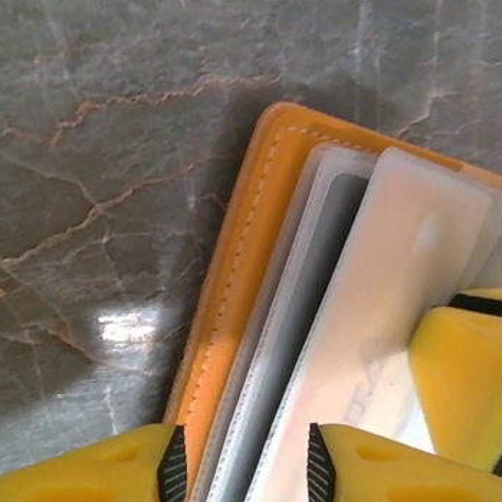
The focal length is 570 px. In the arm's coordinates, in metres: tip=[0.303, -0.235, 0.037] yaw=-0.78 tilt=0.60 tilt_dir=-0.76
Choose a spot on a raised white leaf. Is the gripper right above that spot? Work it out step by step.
Raised white leaf: at (404, 261)
Spot straight below the gripper: (193, 391)
Gap right in the picture ≈ 0.050 m
Gap up in the picture ≈ 0.015 m
Picture right, in the arm's axes = (cos(yaw), sin(yaw)) = (cos(-0.78), sin(-0.78)) = (0.711, -0.703)
Picture up, in the arm's axes = (-sin(yaw), cos(yaw)) = (0.703, 0.711)
Move = gap right × picture right + gap up × picture up = 0.050 × (0.711, -0.703) + 0.015 × (0.703, 0.711) = (0.046, -0.024) m
New position = tip + move = (0.303, -0.235) + (0.046, -0.024) = (0.349, -0.259) m
Length of the move = √(0.046² + (-0.024)²) = 0.052 m
Lined up (within 0.02 m)? 0.052 ≥ 0.02, so no
